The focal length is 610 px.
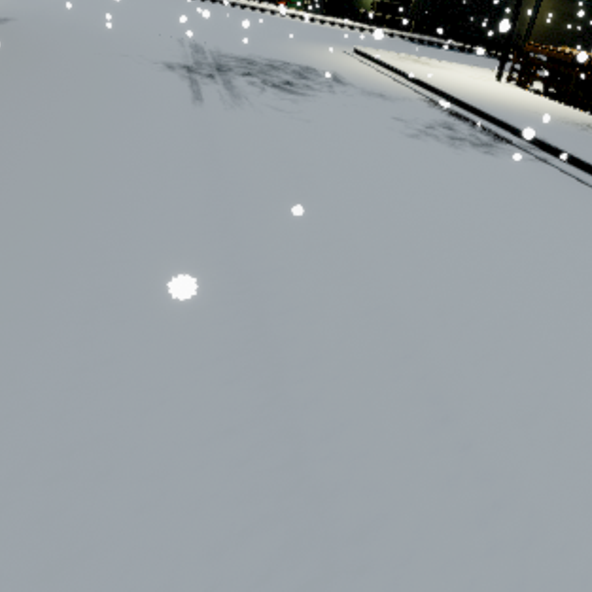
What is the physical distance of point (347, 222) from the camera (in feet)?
21.0

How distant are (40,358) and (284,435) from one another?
4.87ft

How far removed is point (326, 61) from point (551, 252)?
1464 cm

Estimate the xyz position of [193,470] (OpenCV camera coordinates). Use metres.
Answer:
(-0.47, 0.80, 3.16)

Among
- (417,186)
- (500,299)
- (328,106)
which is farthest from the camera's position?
(328,106)

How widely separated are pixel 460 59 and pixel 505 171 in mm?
24957

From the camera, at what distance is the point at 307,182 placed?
7.38 meters

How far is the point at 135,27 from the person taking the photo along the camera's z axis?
18040 mm

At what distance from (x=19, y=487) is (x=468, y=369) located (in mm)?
2741

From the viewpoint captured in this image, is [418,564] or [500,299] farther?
[500,299]

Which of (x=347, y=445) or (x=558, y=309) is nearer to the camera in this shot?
(x=347, y=445)

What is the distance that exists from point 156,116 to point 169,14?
690 inches

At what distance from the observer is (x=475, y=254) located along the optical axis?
20.3 feet

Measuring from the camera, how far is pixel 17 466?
306 centimetres

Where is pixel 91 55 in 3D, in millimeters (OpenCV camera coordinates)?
(-4240, -5074, 12553)

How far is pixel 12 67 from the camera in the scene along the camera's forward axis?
1032cm

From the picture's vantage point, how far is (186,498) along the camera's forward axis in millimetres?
3013

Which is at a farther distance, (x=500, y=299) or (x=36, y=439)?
(x=500, y=299)

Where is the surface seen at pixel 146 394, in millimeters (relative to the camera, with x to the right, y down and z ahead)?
(-806, 509, 3598)

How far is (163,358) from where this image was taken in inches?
154

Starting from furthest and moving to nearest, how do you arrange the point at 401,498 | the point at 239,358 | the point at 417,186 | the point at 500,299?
the point at 417,186 → the point at 500,299 → the point at 239,358 → the point at 401,498

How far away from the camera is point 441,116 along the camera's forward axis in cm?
1351

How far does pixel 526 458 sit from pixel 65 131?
6530 millimetres
